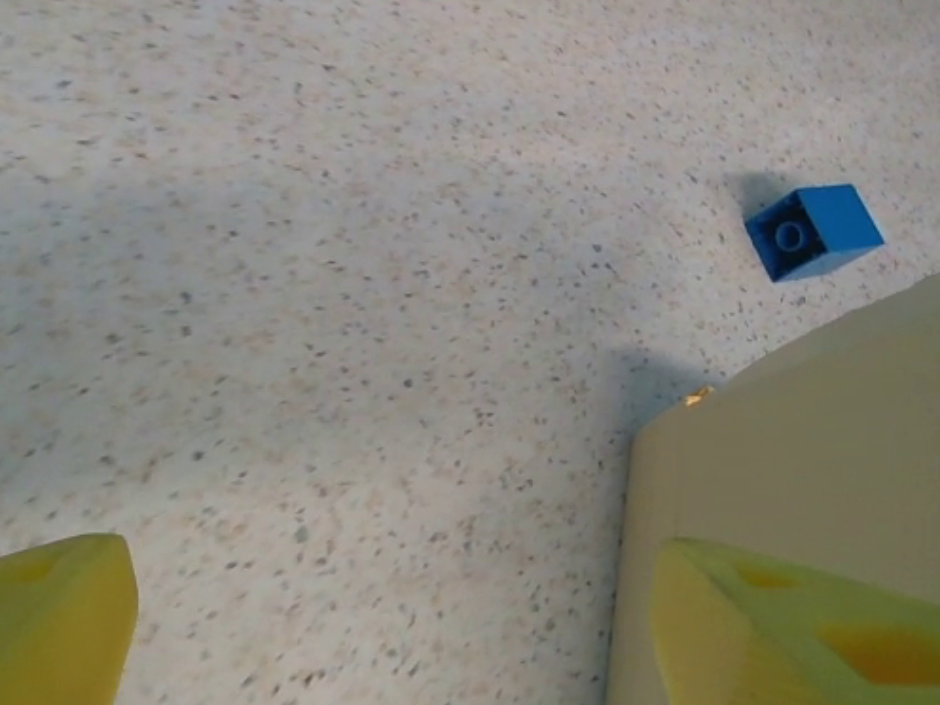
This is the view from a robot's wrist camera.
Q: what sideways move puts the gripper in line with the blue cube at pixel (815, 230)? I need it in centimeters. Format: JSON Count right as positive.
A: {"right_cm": 18.2}
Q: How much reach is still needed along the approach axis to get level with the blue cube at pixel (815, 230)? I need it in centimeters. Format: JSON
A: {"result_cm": 23.2}
